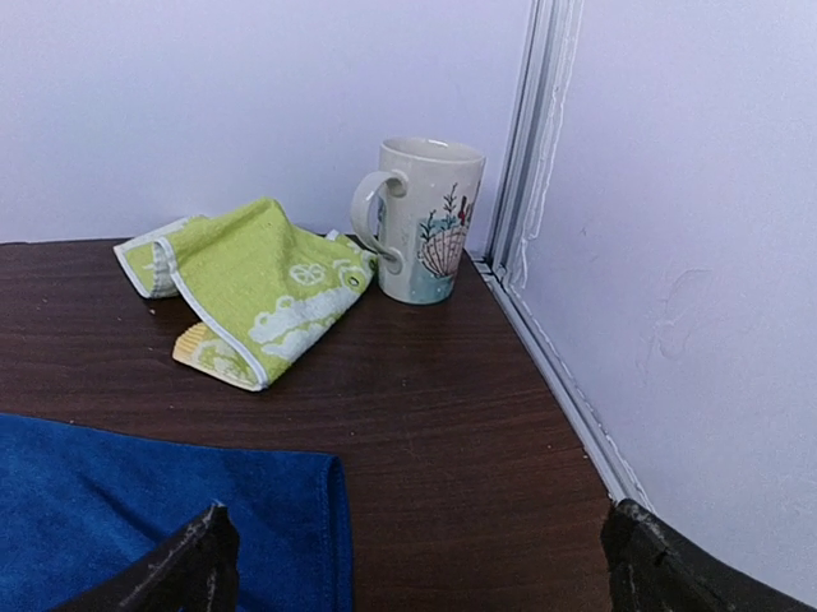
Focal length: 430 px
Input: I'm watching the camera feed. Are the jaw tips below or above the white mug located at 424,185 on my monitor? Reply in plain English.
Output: In the camera image, the jaw tips are below the white mug located at 424,185.
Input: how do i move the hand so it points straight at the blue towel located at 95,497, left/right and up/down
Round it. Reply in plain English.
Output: 18 cm left and 9 cm down in the tool frame.
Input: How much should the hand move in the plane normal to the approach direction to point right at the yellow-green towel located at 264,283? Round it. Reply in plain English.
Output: The sideways and vertical offset from the gripper's axis to the yellow-green towel located at 264,283 is 12 cm left and 3 cm down.
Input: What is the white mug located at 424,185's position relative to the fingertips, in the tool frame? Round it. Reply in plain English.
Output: 0 cm right, 4 cm up and 28 cm forward in the gripper frame.
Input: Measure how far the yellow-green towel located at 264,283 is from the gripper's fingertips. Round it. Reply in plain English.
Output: It's 28 cm.
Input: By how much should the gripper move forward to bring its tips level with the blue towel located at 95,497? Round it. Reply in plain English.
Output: Roughly 6 cm ahead of the tips.
